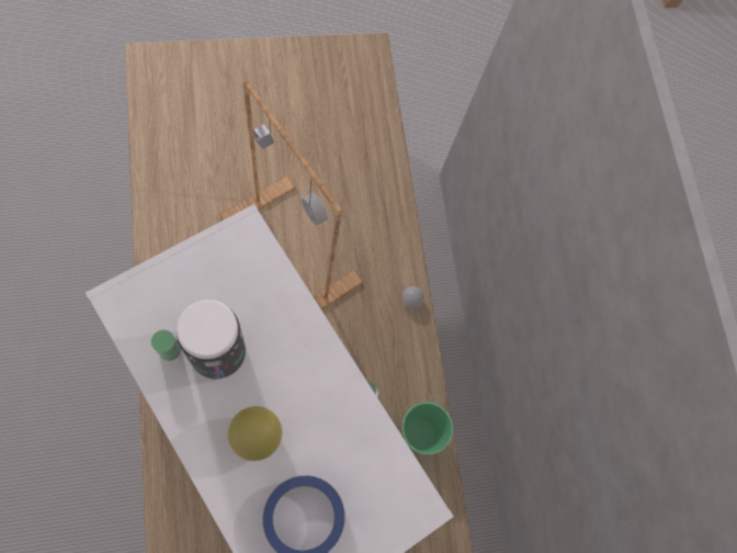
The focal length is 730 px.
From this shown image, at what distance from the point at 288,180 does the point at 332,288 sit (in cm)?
24.5

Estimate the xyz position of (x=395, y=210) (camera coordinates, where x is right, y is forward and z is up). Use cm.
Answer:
(5.6, 151.9, 13.8)

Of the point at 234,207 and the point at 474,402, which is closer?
the point at 234,207

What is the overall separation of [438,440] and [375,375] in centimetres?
17.1

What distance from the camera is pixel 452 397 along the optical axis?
7.286 feet

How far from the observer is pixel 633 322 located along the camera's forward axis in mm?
1215

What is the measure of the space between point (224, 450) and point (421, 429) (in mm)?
531

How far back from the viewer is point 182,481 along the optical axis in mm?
1314

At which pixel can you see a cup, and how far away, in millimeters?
(427, 428), 1381 millimeters

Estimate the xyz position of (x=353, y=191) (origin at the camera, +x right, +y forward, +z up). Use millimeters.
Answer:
(-31, 1522, 176)

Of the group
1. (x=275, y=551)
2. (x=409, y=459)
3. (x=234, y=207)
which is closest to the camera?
(x=275, y=551)

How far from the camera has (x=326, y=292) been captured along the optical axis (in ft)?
4.565

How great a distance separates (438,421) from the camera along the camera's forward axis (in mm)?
1354

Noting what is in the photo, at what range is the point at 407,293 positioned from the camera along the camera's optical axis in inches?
56.09

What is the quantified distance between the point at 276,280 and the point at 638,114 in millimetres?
619

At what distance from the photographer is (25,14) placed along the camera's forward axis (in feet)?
8.142

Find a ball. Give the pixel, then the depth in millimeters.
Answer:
(412,297), 1419 millimeters

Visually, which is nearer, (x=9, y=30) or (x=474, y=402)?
(x=474, y=402)

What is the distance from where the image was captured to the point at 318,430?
3.129 ft
